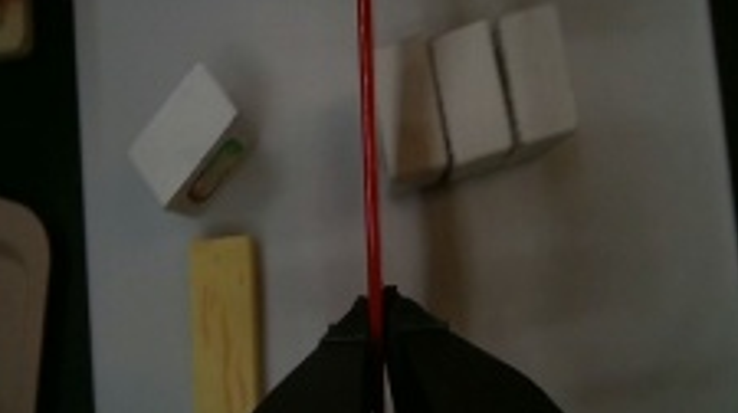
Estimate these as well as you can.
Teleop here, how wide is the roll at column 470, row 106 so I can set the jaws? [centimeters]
2.2 centimeters
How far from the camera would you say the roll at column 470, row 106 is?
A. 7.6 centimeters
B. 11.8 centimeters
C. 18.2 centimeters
C
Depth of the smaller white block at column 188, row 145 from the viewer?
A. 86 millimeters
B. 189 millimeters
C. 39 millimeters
B
